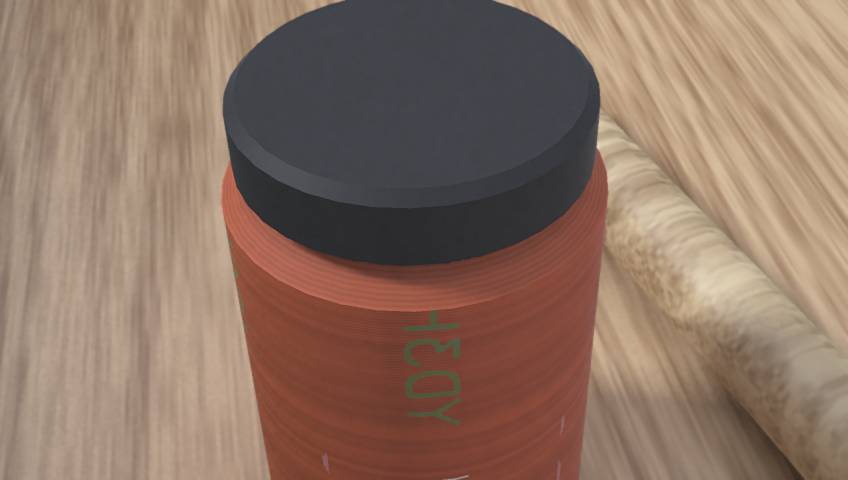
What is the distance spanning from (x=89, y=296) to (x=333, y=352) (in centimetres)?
14.7

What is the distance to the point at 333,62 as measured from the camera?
19.1cm

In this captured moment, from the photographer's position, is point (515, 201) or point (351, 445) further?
point (351, 445)

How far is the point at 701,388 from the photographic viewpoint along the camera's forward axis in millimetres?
281

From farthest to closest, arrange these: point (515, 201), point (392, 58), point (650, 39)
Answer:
point (650, 39) > point (392, 58) > point (515, 201)

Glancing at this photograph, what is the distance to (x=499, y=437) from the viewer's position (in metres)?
0.20

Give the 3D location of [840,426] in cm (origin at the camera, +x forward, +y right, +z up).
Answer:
(24.1, 8.7, -3.9)

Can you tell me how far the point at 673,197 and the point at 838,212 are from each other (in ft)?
0.21

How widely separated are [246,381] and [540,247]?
12.7 cm

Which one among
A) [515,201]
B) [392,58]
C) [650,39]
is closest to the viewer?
[515,201]

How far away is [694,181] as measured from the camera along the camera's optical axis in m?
0.34

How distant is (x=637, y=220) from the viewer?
0.967 ft

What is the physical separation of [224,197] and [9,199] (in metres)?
0.17

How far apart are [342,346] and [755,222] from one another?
0.593 feet

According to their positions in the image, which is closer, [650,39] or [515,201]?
[515,201]

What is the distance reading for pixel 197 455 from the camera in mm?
269

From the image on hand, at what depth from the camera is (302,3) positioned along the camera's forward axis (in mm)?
427

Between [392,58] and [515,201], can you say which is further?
[392,58]

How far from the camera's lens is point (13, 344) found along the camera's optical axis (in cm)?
29.8

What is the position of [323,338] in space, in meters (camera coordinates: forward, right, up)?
(0.183, -0.016, -0.016)

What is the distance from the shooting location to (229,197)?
19.4cm

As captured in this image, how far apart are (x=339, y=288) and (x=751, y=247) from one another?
6.93 inches

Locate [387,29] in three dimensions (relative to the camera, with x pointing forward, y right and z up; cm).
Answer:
(19.8, -0.6, 3.6)
